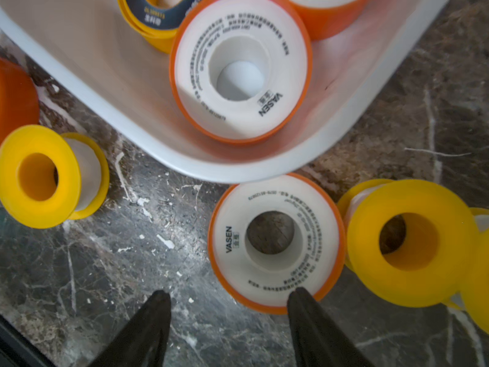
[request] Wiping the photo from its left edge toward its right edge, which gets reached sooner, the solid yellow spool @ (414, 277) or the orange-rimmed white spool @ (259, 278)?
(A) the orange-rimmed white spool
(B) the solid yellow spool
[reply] (A)
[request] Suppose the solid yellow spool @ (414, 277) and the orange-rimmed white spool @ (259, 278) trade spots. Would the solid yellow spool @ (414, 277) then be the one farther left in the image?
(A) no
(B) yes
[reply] (B)
